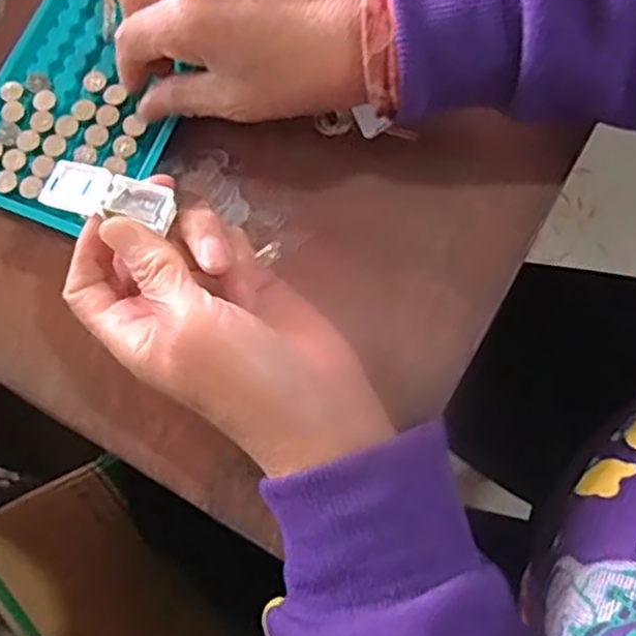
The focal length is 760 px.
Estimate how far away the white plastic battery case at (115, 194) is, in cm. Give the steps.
Edge pixels: (46, 180), (176, 214)
Actual span ≈ 5.3 cm
Apparent span = √((176 - 46)² + (214 - 180)²) = 134 px
Distance from the camera = focal length × actual span / apparent span = 760 × 5.3 / 134 = 30.1 cm
